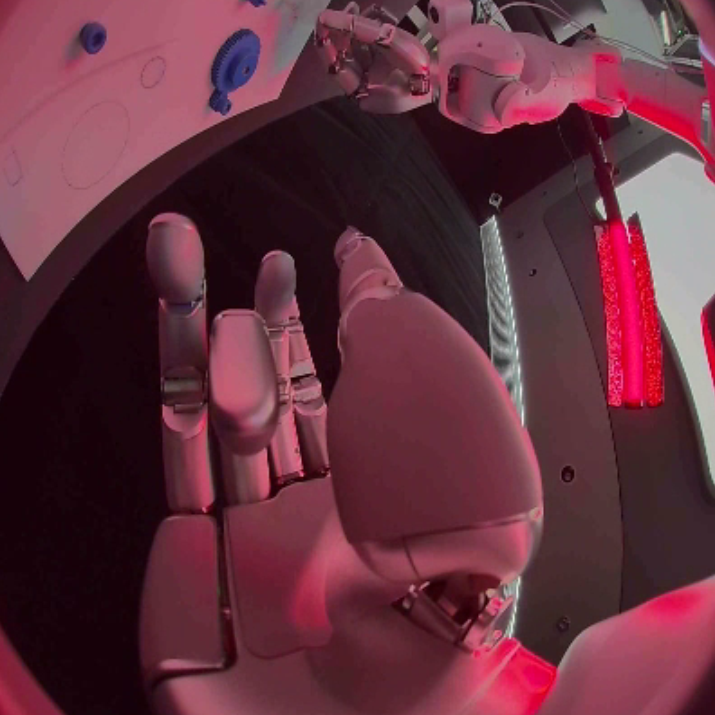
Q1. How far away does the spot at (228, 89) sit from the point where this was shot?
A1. Approx. 16.7 cm

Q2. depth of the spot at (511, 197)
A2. Approx. 244.3 cm

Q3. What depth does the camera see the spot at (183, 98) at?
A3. Approx. 13.7 cm

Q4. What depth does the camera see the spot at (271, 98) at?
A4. Approx. 27.8 cm

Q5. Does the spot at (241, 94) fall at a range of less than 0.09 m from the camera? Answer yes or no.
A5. No

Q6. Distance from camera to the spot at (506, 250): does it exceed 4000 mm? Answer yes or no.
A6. No

